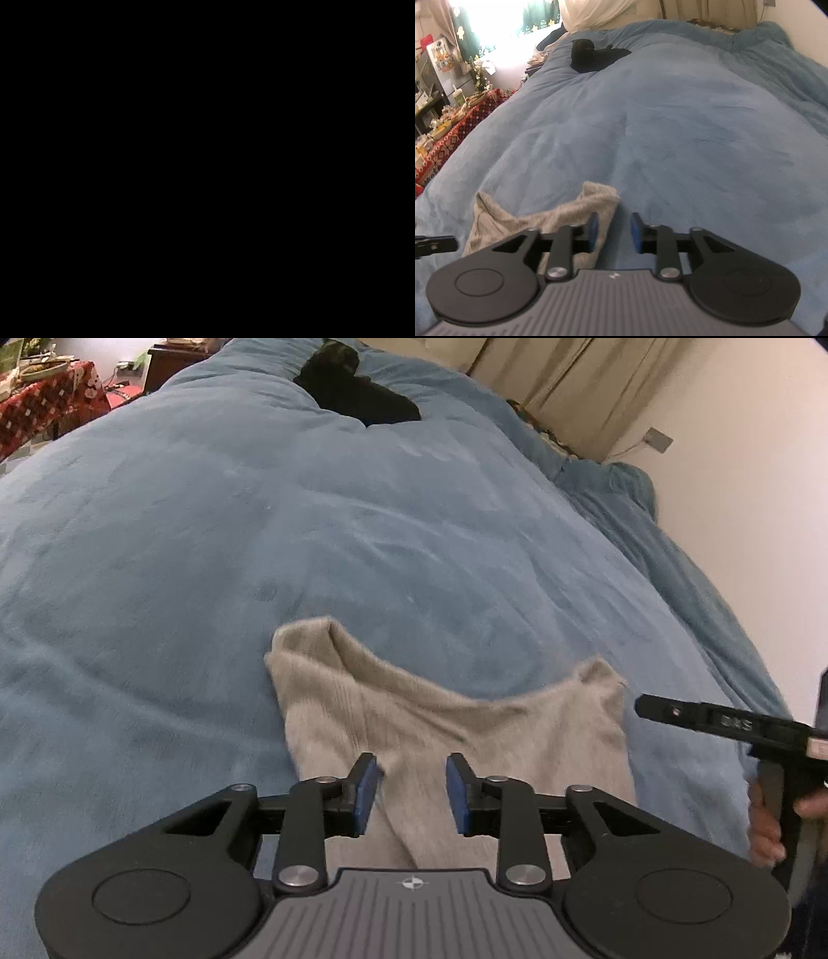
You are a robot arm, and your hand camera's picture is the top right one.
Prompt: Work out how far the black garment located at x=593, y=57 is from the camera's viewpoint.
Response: ~913 mm

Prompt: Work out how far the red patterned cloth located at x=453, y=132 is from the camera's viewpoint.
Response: ~1068 mm

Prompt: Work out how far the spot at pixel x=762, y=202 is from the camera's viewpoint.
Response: ~177 mm

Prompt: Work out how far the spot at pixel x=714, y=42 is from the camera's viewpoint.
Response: ~975 mm

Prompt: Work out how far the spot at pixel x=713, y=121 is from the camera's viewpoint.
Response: ~291 mm

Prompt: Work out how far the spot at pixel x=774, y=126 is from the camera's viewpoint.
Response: ~237 mm

